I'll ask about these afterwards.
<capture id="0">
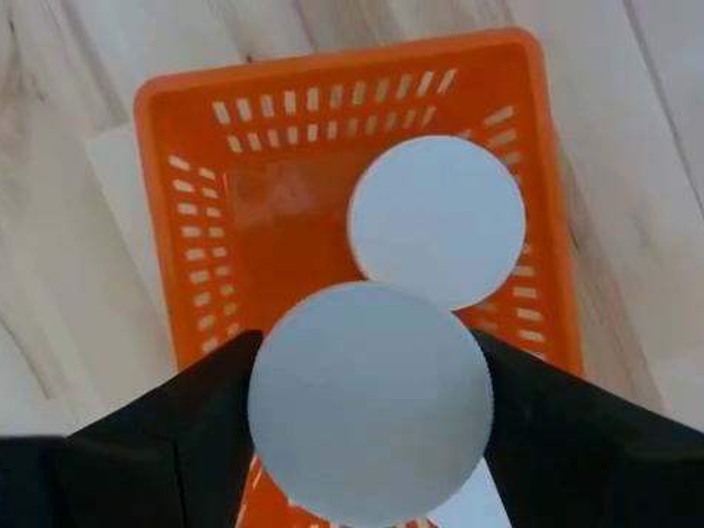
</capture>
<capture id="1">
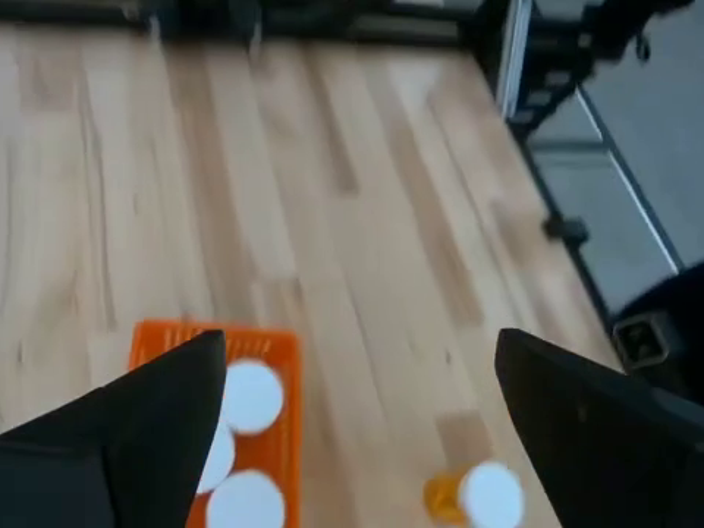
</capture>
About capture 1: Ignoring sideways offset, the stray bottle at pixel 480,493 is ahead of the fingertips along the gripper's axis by 15.3 cm.
